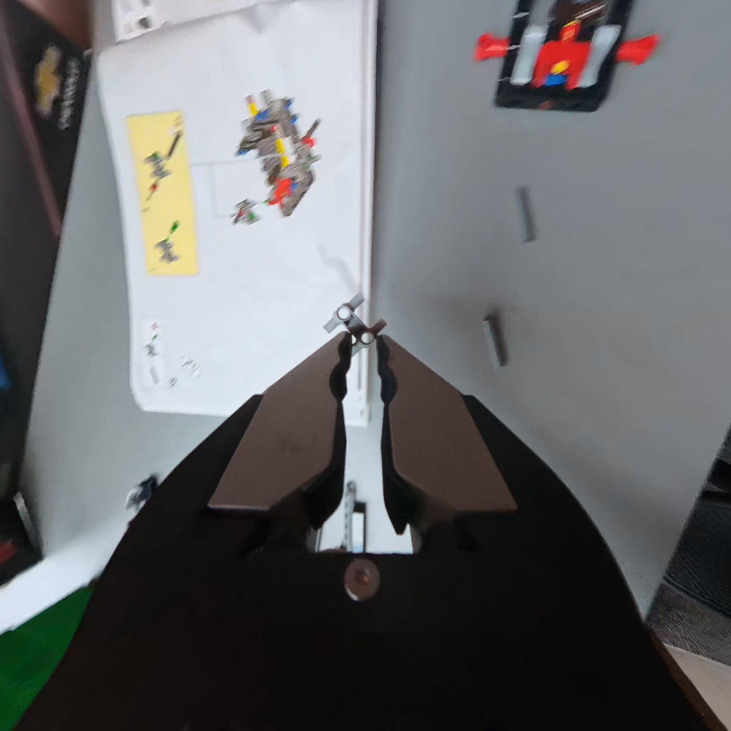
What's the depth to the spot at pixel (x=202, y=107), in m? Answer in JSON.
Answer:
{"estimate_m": 0.206}
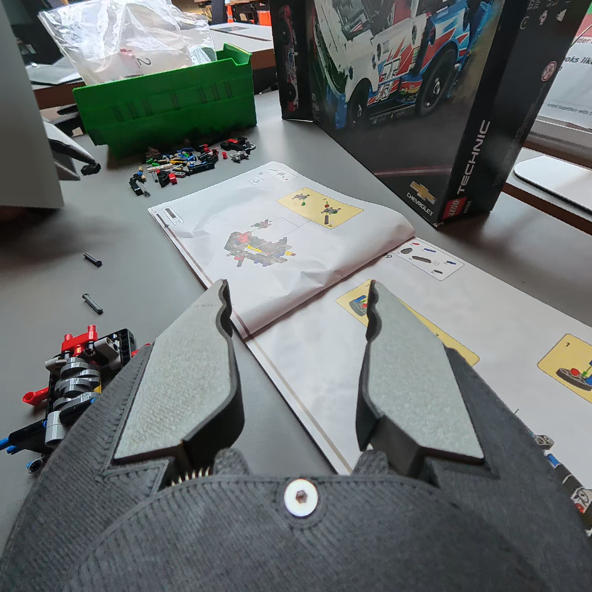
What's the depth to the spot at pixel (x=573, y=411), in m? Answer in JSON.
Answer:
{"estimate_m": 0.151}
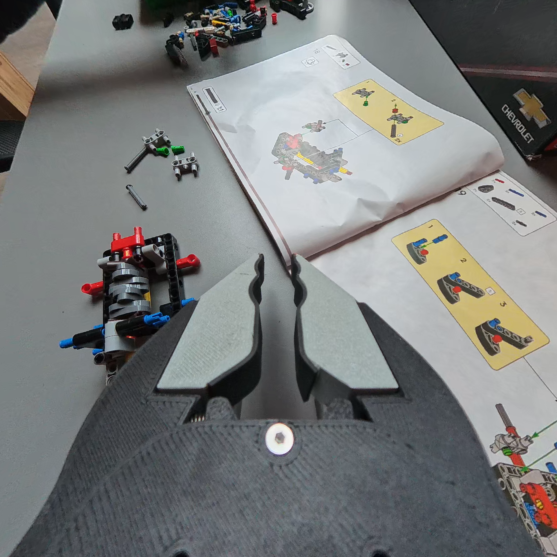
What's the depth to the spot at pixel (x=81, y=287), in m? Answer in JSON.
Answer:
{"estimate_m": 0.173}
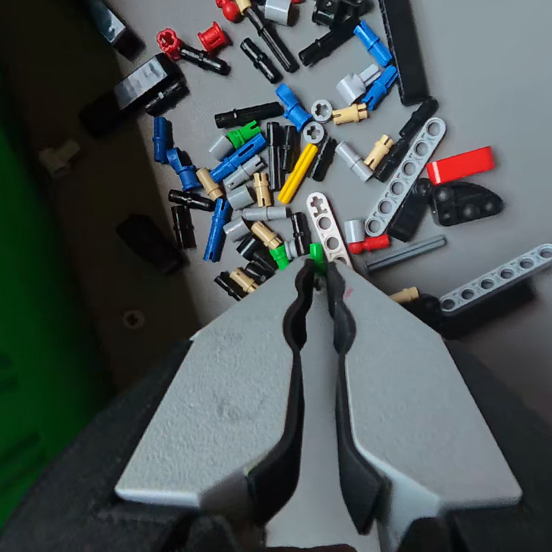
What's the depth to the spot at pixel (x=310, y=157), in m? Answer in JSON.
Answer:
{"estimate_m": 0.153}
